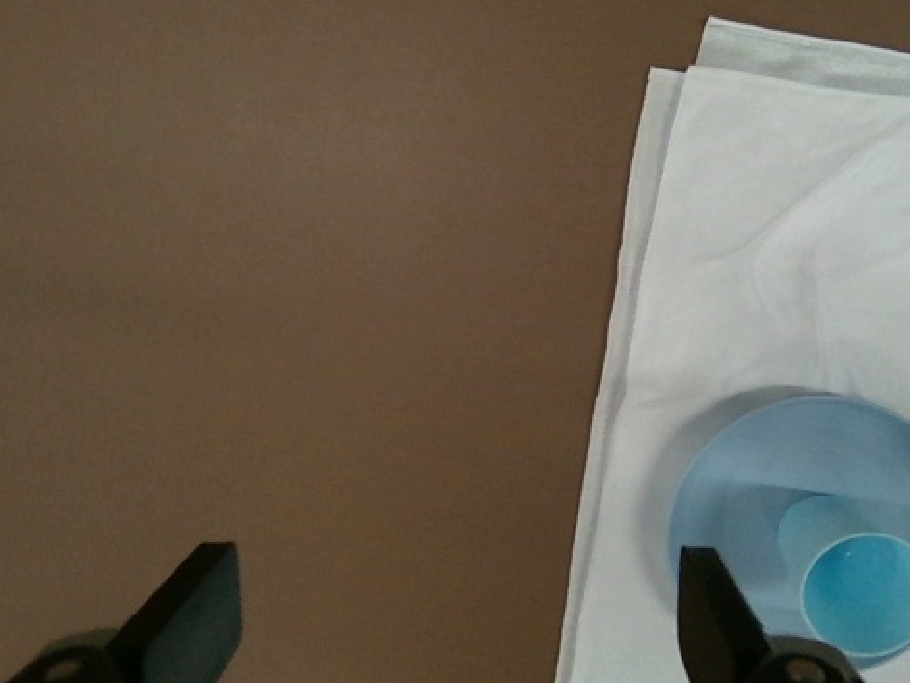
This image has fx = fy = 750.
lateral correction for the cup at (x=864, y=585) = right
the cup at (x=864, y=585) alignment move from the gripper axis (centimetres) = 23.4 right, 13.7 down
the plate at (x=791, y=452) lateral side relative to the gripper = right
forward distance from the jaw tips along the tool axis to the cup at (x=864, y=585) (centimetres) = 28.9
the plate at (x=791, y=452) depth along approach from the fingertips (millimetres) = 335
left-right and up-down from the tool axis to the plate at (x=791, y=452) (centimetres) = 20.3 right, 6.5 down
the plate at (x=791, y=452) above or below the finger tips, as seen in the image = above
